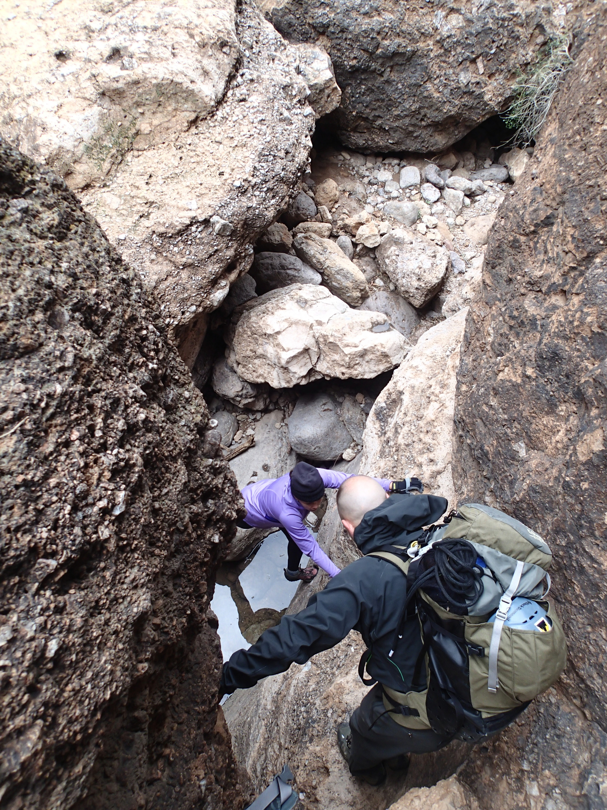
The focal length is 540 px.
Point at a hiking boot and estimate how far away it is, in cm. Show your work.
Pixel: (345, 749)
Edges: (337, 727), (379, 784)
Span in the image = sqrt((379 - 337)^2 + (784 - 727)^2) = 71 px
True span ≈ 24.2 cm
Distance from the camera = focal length * true span / span in the image = 540 * 24.2 / 71 = 184.1 cm
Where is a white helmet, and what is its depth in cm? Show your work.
Pixel: (527, 615)
Edges: (496, 612), (551, 622)
Span in the image = sqrt((551 - 496)^2 + (622 - 612)^2) = 56 px
True span ≈ 12.4 cm
Distance from the camera = focal length * true span / span in the image = 540 * 12.4 / 56 = 119.6 cm
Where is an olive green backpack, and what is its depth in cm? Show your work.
Pixel: (464, 629)
Edges: (474, 739), (479, 504)
Span in the image = sqrt((479 - 474)^2 + (739 - 504)^2) = 235 px
True span ≈ 53.5 cm
Distance from the camera = focal length * true span / span in the image = 540 * 53.5 / 235 = 122.9 cm
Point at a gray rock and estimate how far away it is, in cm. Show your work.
Pixel: (333, 267)
Edges: (298, 234), (363, 299)
Span in the image = sqrt((363 - 298)^2 + (299 - 234)^2) = 92 px
True span ≈ 56.4 cm
Distance from the camera = focal length * true span / span in the image = 540 * 56.4 / 92 = 331.0 cm
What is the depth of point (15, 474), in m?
0.941
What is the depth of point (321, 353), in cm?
291.7
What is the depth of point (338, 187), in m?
3.659
